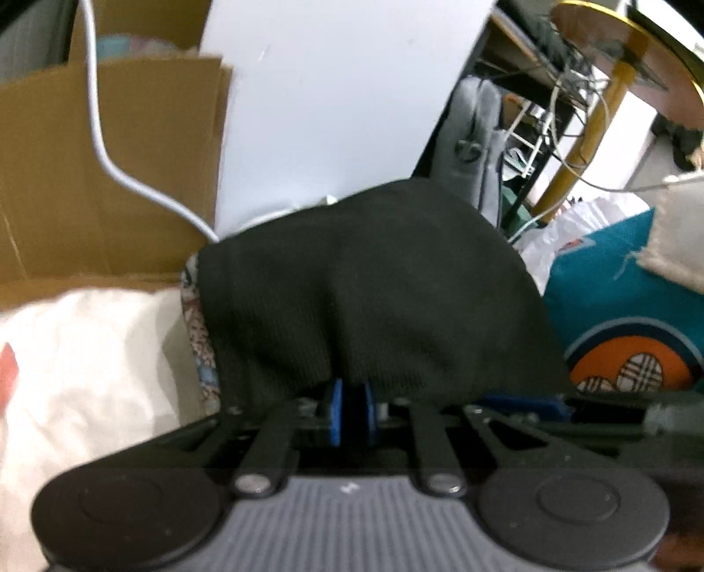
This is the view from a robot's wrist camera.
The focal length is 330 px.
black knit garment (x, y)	[374, 286]
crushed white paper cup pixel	can't see any crushed white paper cup
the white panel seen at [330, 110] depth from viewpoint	244 millimetres
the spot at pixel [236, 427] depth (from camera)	85 millimetres
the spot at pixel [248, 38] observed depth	171 millimetres
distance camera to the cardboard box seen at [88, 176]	191 millimetres
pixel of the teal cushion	[616, 308]
